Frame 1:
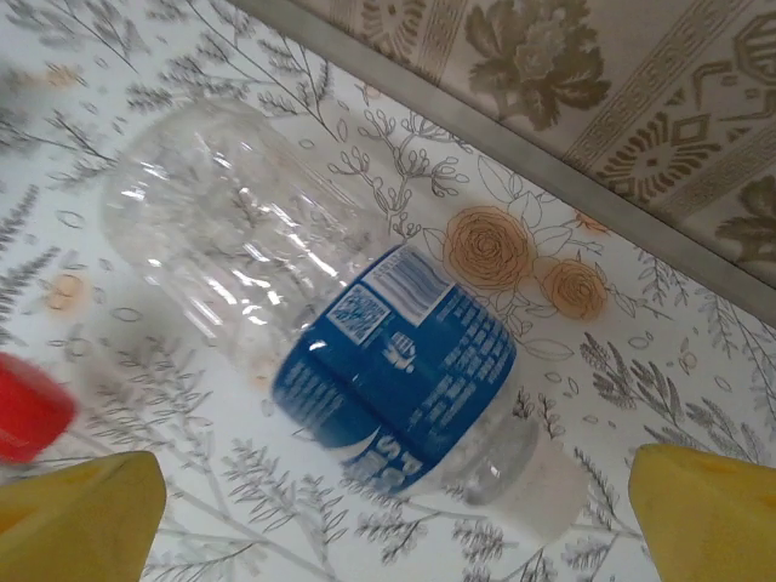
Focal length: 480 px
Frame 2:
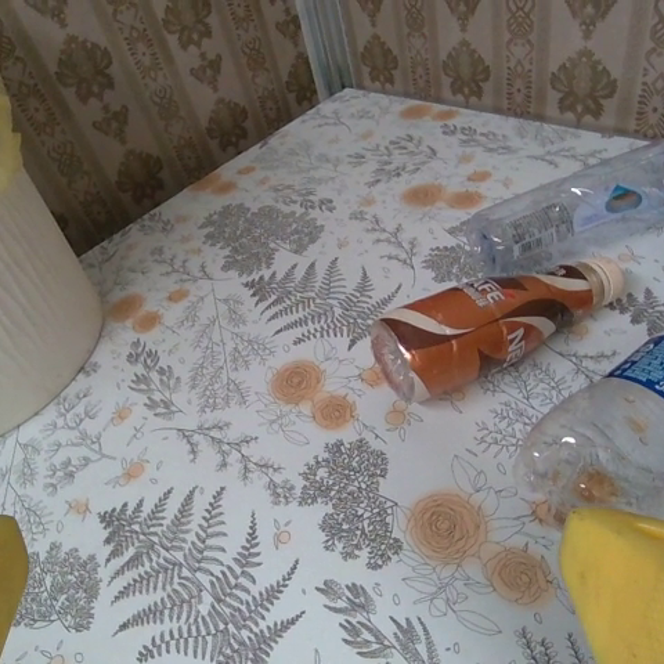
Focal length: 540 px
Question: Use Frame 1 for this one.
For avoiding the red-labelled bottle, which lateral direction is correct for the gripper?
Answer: Right.

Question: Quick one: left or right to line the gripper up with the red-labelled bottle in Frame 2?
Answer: Right.

